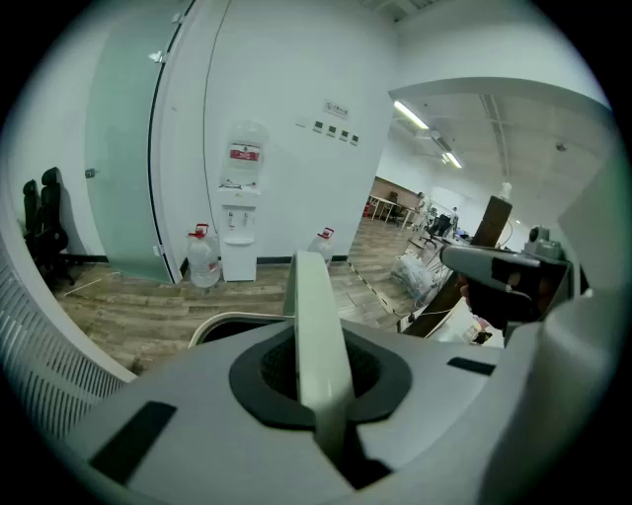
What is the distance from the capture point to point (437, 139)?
2.379 m

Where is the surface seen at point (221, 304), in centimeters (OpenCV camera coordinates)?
(-71.8, 41.3, 98.8)

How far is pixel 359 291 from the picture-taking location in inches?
57.93

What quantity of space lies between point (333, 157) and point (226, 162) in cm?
86.3

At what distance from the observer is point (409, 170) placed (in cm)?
380.8

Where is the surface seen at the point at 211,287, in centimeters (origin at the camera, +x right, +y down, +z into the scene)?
(-87.1, 31.3, 107.9)

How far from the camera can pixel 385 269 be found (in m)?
1.966

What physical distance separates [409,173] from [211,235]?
17.046ft

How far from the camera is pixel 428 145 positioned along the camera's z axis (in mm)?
3101

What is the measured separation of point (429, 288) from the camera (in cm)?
146.1

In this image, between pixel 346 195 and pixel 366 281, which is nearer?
pixel 346 195

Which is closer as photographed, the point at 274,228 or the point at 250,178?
the point at 250,178

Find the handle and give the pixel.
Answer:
[314, 324]

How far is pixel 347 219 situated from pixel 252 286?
117.7 centimetres

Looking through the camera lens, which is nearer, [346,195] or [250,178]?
[250,178]

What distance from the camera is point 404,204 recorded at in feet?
14.739

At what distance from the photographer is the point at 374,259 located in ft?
7.014

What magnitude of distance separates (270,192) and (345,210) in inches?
30.91
